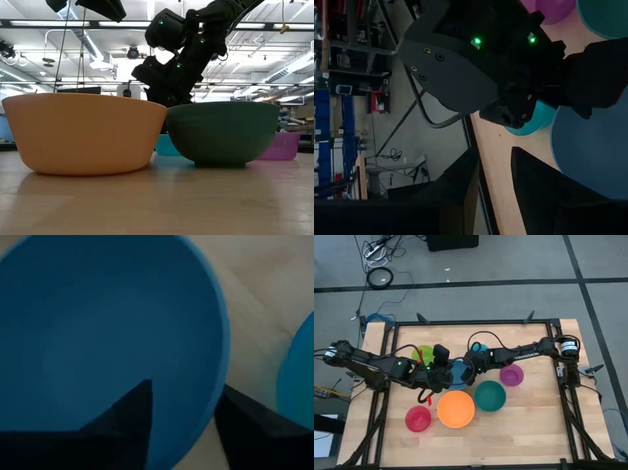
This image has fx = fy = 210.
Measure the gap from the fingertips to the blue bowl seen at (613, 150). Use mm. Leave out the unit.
245
